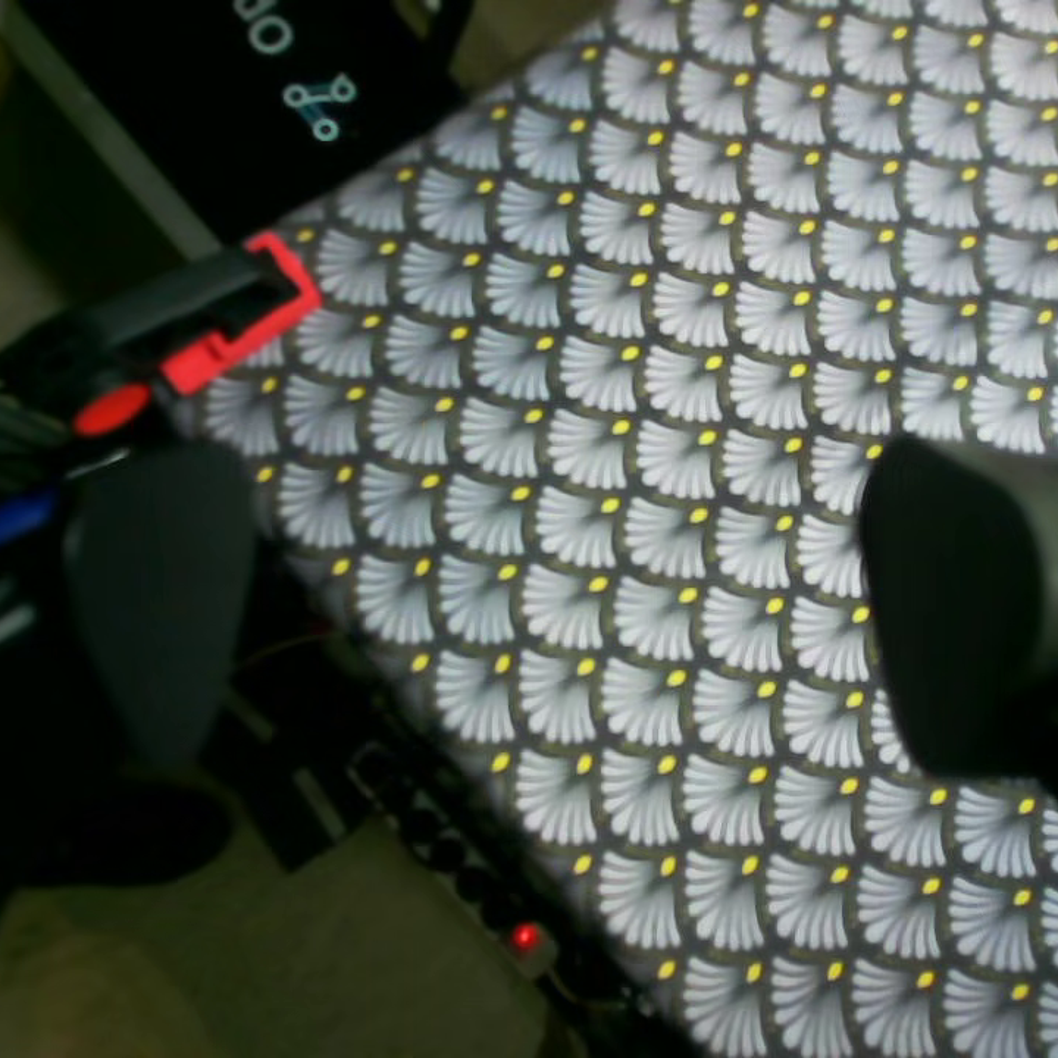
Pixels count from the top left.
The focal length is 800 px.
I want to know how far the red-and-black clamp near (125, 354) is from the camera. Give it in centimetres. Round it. Roughly 23 cm from the viewpoint.
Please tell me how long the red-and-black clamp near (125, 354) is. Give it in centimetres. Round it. I make the red-and-black clamp near (125, 354) about 9 cm.
